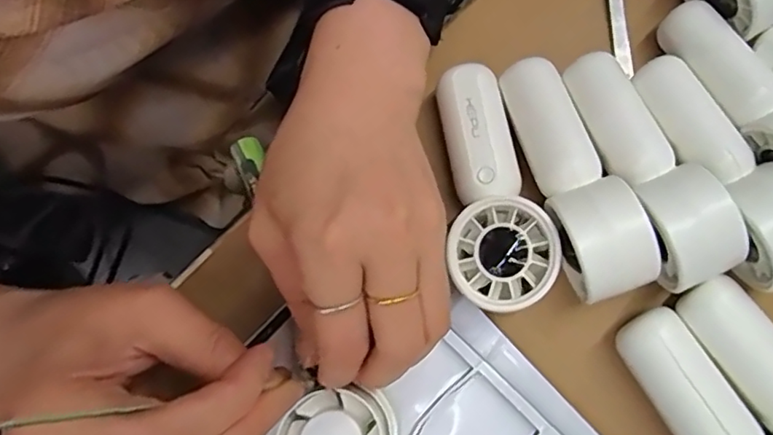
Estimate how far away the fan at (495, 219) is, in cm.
25.3
